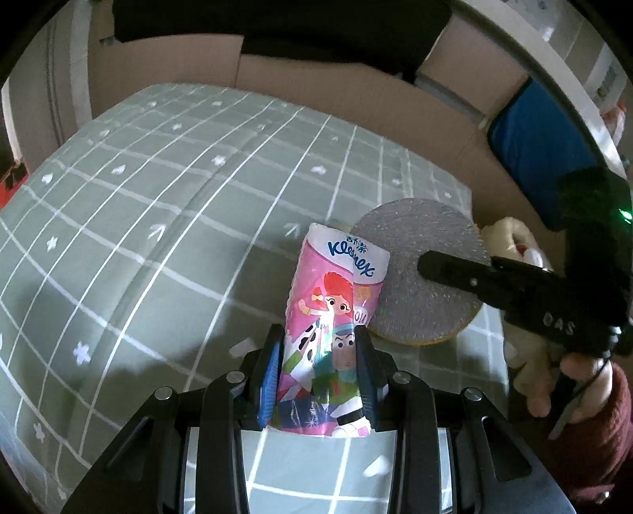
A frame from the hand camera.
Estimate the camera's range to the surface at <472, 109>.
0.281 m.

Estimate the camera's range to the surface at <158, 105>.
0.240 m.

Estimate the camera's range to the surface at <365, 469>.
0.104 m.

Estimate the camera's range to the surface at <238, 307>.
0.138 m.

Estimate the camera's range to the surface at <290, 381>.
0.094 m.

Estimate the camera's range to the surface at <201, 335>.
0.121 m.

